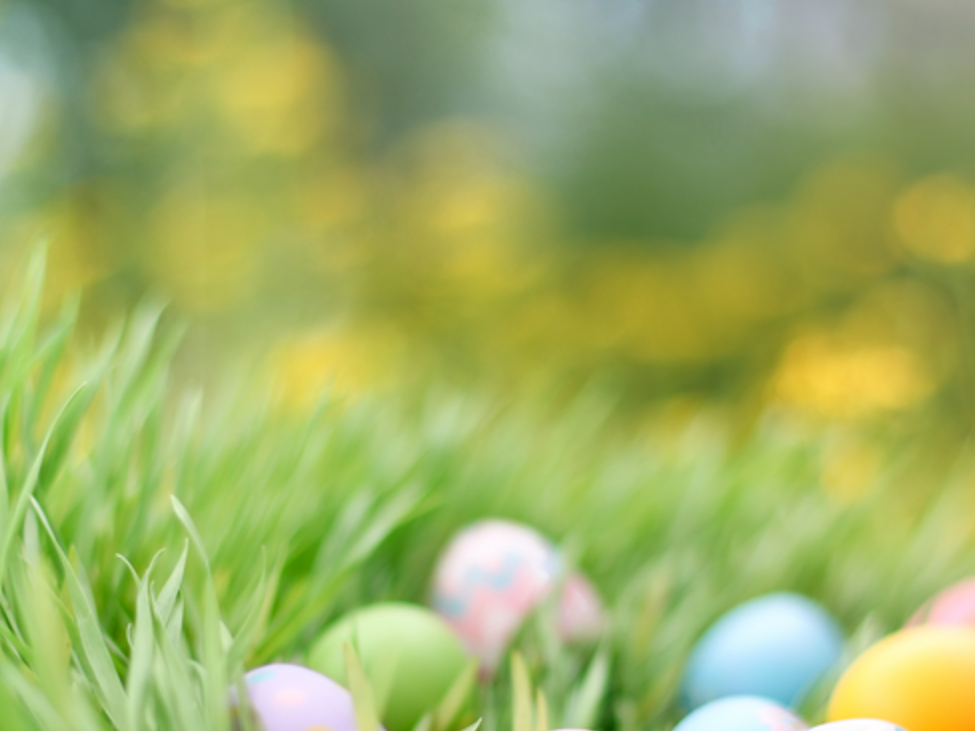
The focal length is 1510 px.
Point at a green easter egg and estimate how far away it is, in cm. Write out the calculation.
Position in the image: (402, 662)
Endpoints: (330, 626), (472, 702)
Size in pixels = sqrt((472 - 330)**2 + (702 - 626)**2) = 161 px
Real size ~ 4.5 cm
Depth = focal length * real size / size in pixels = 1510 * 4.5 / 161 = 42.2 cm
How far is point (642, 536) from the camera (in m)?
0.57
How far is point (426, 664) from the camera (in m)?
0.42
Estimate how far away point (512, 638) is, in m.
0.47
